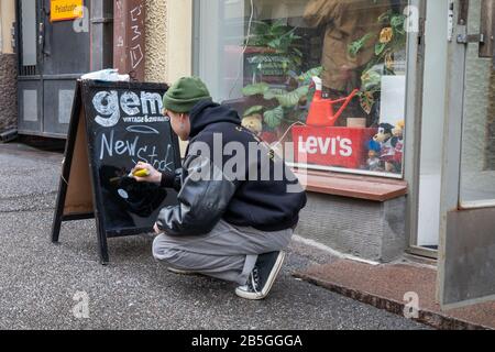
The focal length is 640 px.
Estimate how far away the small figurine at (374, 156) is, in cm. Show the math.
Opposite edges: (373, 138), (373, 170)
Physical size ≈ 23.2 cm
Size in the image = 170 − 138 = 32 px
Distance = focal length × physical size ÷ size in the image = 640 × 23.2 ÷ 32 = 464.0 cm
